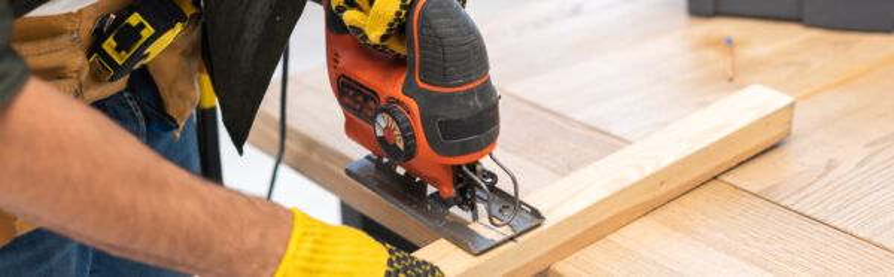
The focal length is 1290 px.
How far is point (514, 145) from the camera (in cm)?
110.6
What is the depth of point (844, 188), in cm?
98.8
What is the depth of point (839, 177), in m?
1.001
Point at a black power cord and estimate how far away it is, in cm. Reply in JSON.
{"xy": [282, 122], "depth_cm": 114.5}
